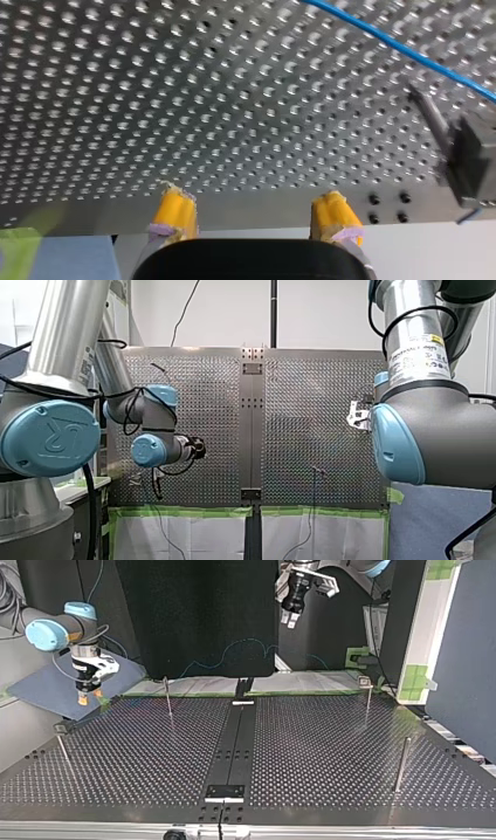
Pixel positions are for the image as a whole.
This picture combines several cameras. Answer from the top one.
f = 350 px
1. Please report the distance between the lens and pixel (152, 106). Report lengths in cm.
31.2cm
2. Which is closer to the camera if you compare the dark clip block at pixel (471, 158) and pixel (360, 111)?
the dark clip block at pixel (471, 158)
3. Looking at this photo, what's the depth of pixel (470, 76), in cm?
27.1cm
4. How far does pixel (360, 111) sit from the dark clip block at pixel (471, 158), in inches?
5.4in
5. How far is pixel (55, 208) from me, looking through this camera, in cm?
41.6cm
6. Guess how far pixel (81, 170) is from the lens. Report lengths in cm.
37.5cm
